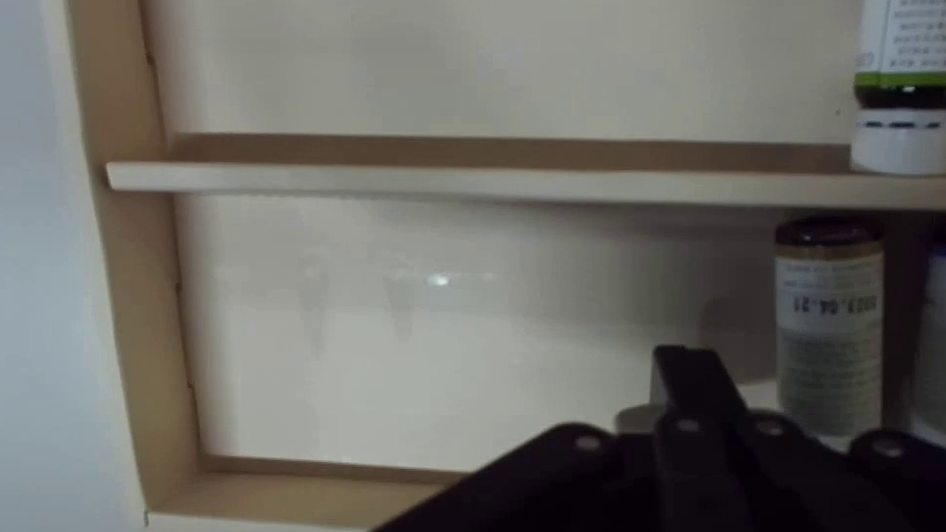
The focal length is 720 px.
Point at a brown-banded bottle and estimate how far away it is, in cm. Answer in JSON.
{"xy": [829, 337], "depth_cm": 16.8}
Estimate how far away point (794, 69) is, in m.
0.171
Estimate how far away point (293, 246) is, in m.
0.192
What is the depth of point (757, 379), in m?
0.192
